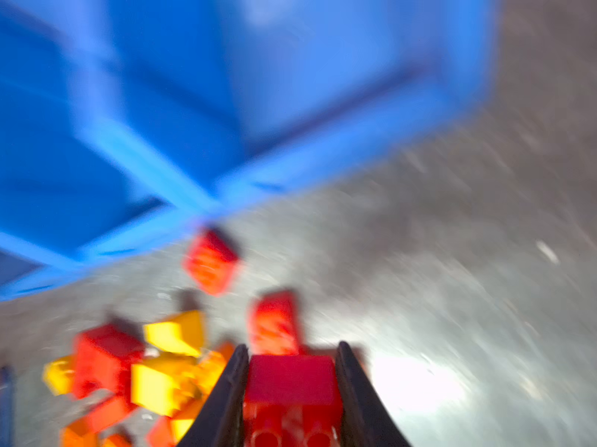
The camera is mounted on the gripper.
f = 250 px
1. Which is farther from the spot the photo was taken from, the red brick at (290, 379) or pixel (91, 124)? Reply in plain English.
Between the red brick at (290, 379) and pixel (91, 124), the object deeper in the scene is pixel (91, 124).
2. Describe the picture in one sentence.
A blurry view from above shows a dark gripper at a red block, with more colourful blocks and blue bins on a shiny grey surface.
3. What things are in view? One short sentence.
There are red, orange and yellow blocks, blue bins, and dark gripper fingers on a grey surface.
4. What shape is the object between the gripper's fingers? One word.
Rectangular
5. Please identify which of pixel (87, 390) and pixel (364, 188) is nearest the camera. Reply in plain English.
Between pixel (87, 390) and pixel (364, 188), the one more in the foreground is pixel (364, 188).
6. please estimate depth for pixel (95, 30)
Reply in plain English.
Pixel (95, 30) lies at roughly 11.4 cm from the camera.
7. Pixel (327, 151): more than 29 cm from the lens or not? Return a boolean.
false
